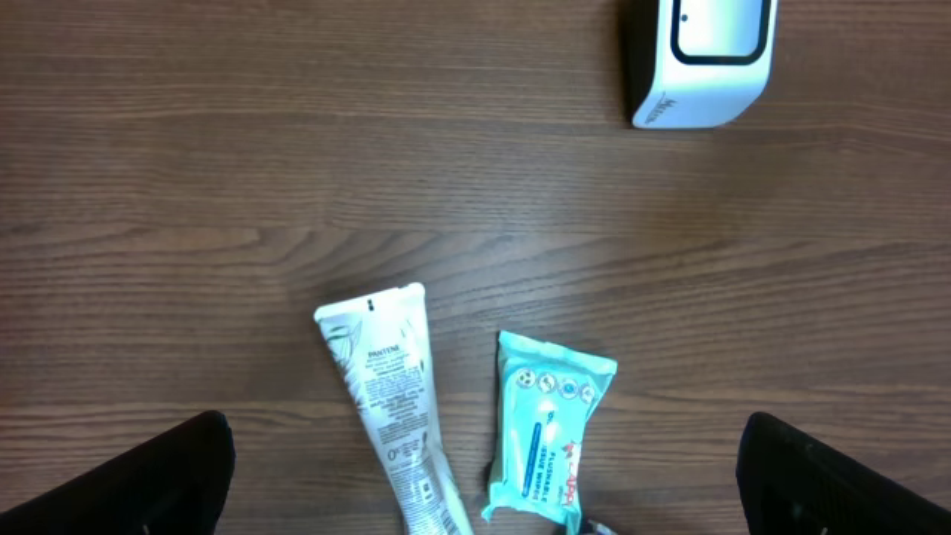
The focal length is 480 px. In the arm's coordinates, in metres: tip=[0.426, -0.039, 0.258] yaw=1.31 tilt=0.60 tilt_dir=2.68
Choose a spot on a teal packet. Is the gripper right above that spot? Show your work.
Teal packet: pixel (553, 378)
Spot straight below the gripper: (427, 363)
Offset right in the picture ~ 0.090 m
Offset up in the picture ~ -0.010 m
Picture right, in the arm's axes = (cos(yaw), sin(yaw)) = (cos(1.31), sin(1.31)) = (0.258, 0.966)
Picture up, in the arm's axes = (-sin(yaw), cos(yaw)) = (-0.966, 0.258)
Move = offset right * picture right + offset up * picture up = 0.090 * (0.258, 0.966) + (-0.010) * (-0.966, 0.258) = (0.033, 0.084) m
Target = tip + move = (0.426, -0.039) + (0.033, 0.084) = (0.459, 0.045) m
Length of the move = sqrt(0.033**2 + 0.084**2) = 0.090 m
Lined up (within 0.02 m)? 0.090 >= 0.02, so no
